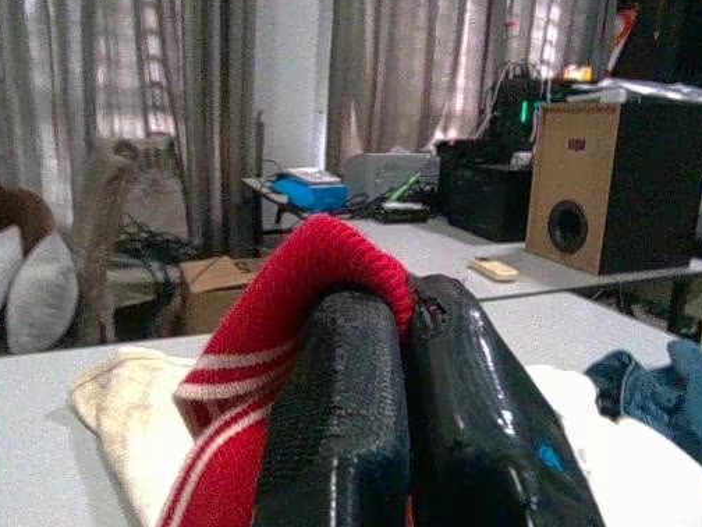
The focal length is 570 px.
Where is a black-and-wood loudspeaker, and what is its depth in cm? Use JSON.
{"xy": [606, 186], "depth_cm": 105.5}
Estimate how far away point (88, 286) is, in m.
1.369
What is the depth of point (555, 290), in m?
1.040
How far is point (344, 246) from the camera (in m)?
0.084
